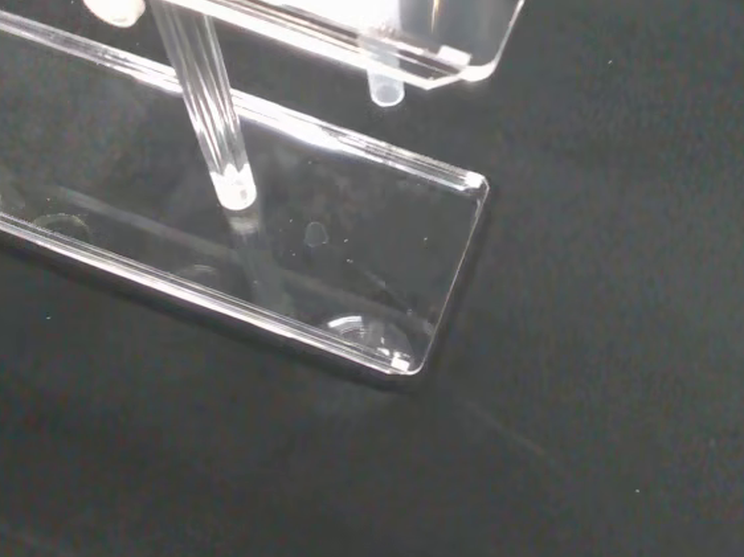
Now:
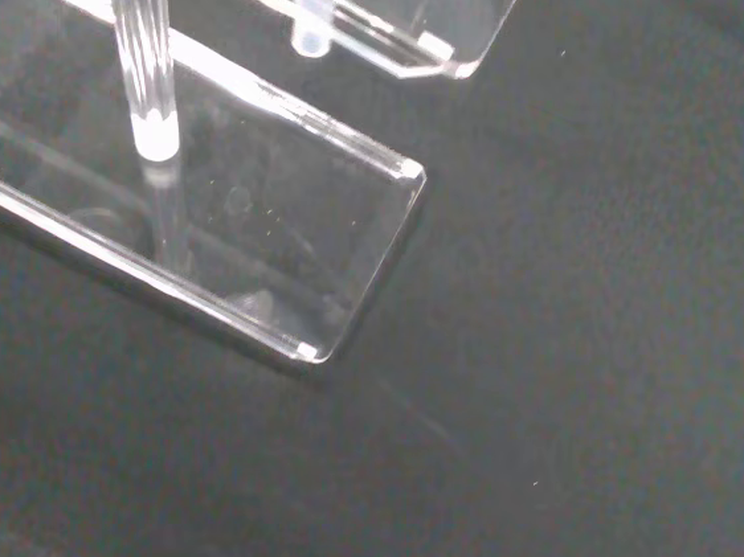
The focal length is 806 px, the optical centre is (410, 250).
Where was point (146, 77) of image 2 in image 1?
[217, 136]
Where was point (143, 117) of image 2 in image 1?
[221, 173]
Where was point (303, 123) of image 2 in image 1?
[366, 154]
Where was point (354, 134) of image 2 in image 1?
[414, 156]
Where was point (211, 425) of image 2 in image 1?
[319, 447]
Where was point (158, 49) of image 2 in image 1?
[223, 109]
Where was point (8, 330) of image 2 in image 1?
[127, 381]
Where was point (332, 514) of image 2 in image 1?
[445, 519]
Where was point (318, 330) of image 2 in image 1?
[407, 343]
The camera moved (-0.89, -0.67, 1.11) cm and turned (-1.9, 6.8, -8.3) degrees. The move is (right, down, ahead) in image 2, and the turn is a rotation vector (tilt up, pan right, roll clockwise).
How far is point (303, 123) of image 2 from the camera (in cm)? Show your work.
In image 1: (366, 154)
Lens distortion: small
Corrected for the turn = (366, 154) rotated by (1.9, -6.8, 8.3) degrees = (286, 113)
Shift in x = 286 - 303 = -17 px
Pixels from centre = 286 - 410 = -124 px
Depth = (focal length * move right - pixels from centre * move ahead) / shift = (806 * (-0.89) - (-124) * 1.11) / (-17) = (-717.34 - (-137.64)) / (-17) = -579.7 / (-17) = 34.1 cm
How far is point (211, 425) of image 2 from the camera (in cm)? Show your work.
In image 1: (319, 447)
Lens distortion: small
Corrected for the turn = (319, 447) rotated by (1.9, -6.8, 8.3) degrees = (195, 401)
Shift in y = 401 - 425 = -24 px
Pixels from centre = 401 - 250 = 151 px
Depth = (focal length * move down - pixels from centre * move ahead) / shift = (806 * (-0.67) - 151 * 1.11) / (-24) = (-540.02 - 167.61) / (-24) = -707.63 / (-24) = 29.5 cm
